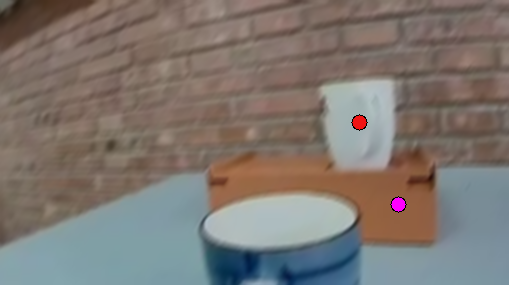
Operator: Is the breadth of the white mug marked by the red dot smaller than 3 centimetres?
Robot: No
